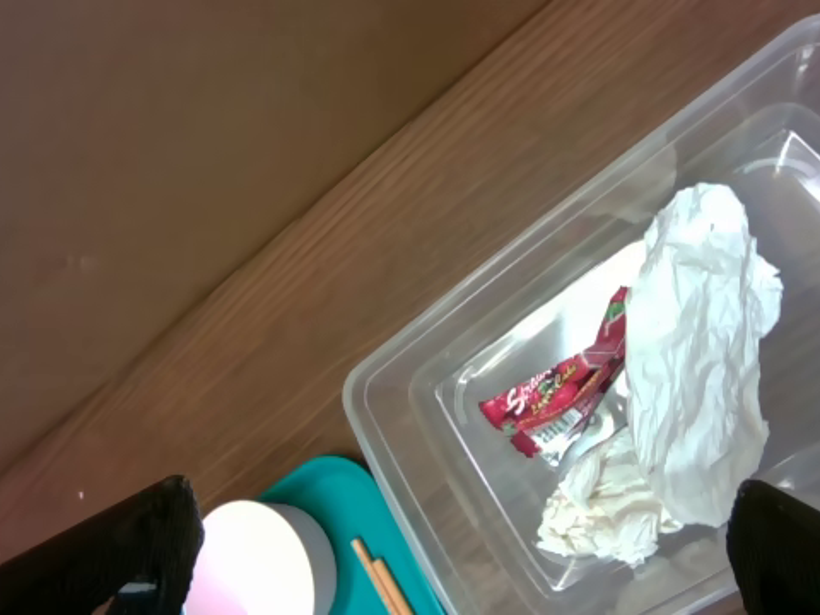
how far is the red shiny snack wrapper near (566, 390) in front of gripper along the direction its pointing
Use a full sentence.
To be level with the red shiny snack wrapper near (566, 390), the gripper must still advance 20.7 centimeters.

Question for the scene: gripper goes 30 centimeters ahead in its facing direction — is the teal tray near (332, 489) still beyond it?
no

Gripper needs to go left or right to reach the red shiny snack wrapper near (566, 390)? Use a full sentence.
Relative to the end effector, the red shiny snack wrapper near (566, 390) falls on the right.

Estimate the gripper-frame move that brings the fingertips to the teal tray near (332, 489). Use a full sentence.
In the gripper frame, the offset from the fingertips to the teal tray near (332, 489) is 10.2 centimeters left, 23.7 centimeters down and 25.7 centimeters forward.

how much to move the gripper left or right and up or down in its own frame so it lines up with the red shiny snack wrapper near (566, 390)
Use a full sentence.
Aligning the claw with the red shiny snack wrapper near (566, 390) in the gripper frame takes 6.1 centimeters right and 11.2 centimeters down.

